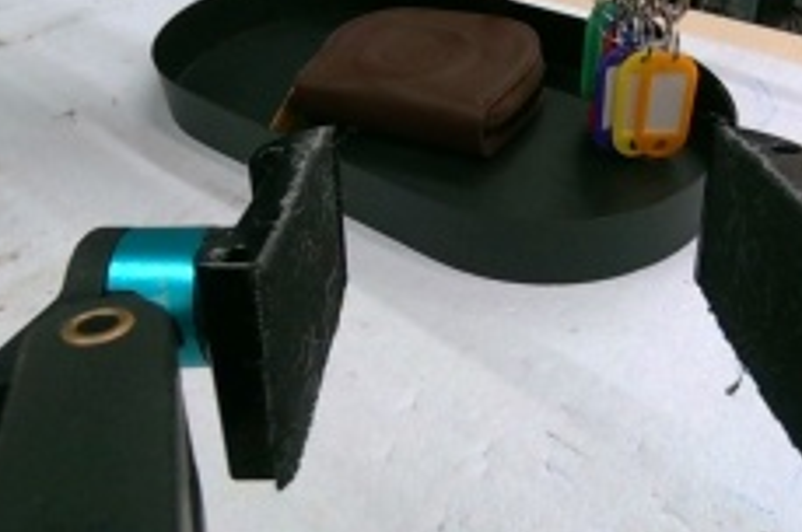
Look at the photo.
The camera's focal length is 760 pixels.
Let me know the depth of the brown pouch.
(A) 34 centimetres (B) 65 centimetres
(A) 34 centimetres
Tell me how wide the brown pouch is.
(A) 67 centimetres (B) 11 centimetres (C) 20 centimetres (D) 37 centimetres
(B) 11 centimetres
